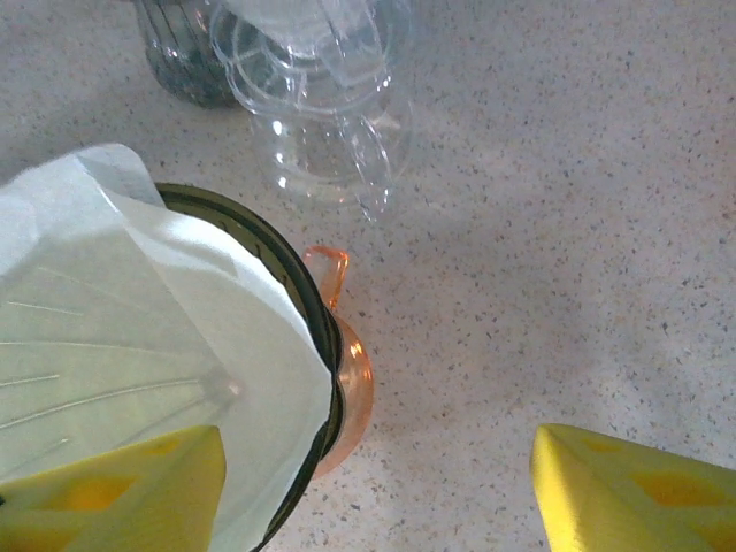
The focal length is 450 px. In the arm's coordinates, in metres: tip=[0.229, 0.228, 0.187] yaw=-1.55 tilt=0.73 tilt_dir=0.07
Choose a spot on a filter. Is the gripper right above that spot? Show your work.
Filter: at (138, 346)
Spot straight below the gripper: (389, 421)
Gap right in the picture ≈ -0.084 m
Gap up in the picture ≈ 0.029 m
Picture right, in the arm's axes = (cos(yaw), sin(yaw)) = (cos(-1.55), sin(-1.55)) = (0.021, -1.000)
Picture up, in the arm's axes = (-sin(yaw), cos(yaw)) = (1.000, 0.021)
Move = gap right * picture right + gap up * picture up = -0.084 * (0.021, -1.000) + 0.029 * (1.000, 0.021) = (0.027, 0.085) m
New position = tip + move = (0.229, 0.228) + (0.027, 0.085) = (0.256, 0.313) m
Length of the move = sqrt(0.027^2 + 0.085^2) = 0.089 m
Lined up (within 0.02 m)? 0.089 >= 0.02, so no
